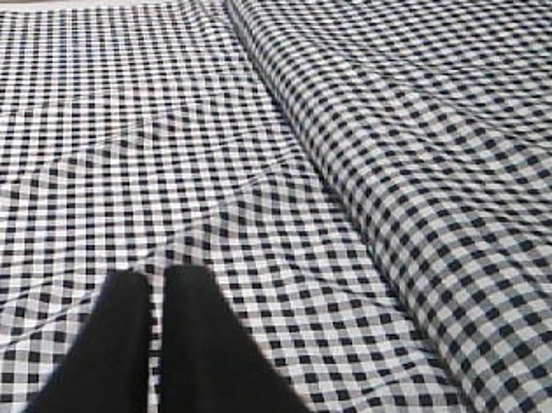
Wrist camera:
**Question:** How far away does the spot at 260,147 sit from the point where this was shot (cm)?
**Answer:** 104.9 centimeters

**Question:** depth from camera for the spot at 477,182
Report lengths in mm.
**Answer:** 860 millimeters

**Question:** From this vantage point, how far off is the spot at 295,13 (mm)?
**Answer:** 1252 millimeters

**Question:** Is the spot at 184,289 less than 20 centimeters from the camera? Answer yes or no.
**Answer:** yes

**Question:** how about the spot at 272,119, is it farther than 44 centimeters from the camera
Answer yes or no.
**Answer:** yes

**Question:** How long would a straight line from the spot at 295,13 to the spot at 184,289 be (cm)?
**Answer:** 118.1 centimeters

